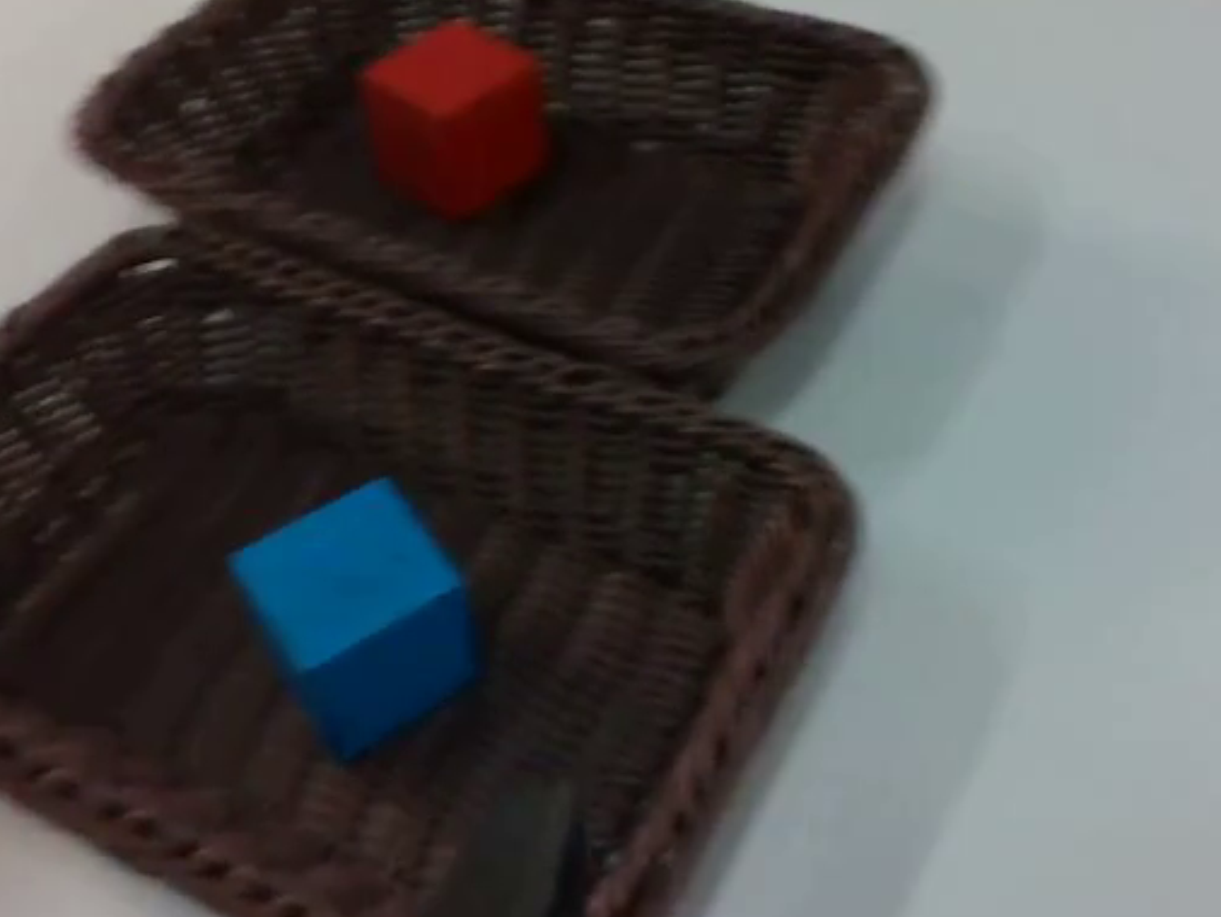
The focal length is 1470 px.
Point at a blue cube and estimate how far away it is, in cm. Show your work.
Location: (355, 594)
Endpoints: (310, 511), (421, 715)
Size in pixels = √((421 − 310)² + (715 − 511)²) = 232 px
True size ≈ 6.8 cm
Depth = focal length × true size / size in pixels = 1470 × 6.8 / 232 = 43.1 cm
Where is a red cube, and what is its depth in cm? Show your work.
Location: (452, 100)
Endpoints: (439, 27), (479, 211)
Size in pixels = √((479 − 439)² + (211 − 27)²) = 188 px
True size ≈ 7.4 cm
Depth = focal length × true size / size in pixels = 1470 × 7.4 / 188 = 57.9 cm
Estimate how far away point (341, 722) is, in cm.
41.6
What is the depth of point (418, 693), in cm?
43.0
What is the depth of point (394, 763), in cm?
43.2
